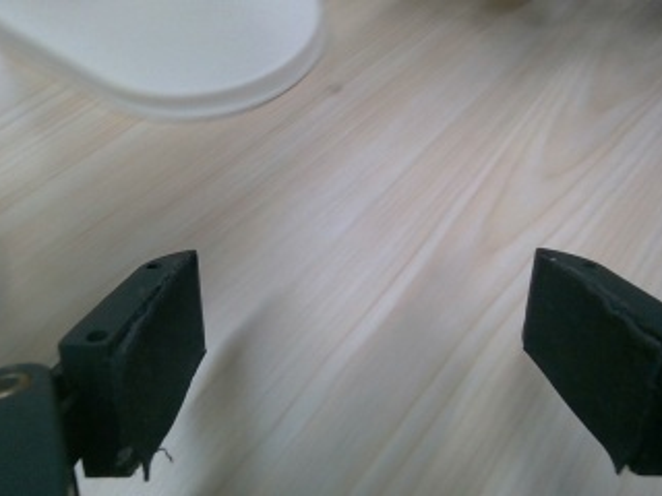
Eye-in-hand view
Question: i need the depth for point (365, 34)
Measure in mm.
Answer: Roughly 188 millimetres from the viewpoint.

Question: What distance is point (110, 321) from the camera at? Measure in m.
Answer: Close to 0.065 metres.

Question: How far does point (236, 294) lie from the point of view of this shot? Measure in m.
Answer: Estimated at 0.127 metres.

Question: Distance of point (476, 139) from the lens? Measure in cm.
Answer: Roughly 16.1 centimetres.

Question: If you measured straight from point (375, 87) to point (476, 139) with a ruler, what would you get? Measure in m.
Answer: 0.043 metres

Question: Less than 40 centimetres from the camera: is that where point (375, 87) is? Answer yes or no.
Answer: yes

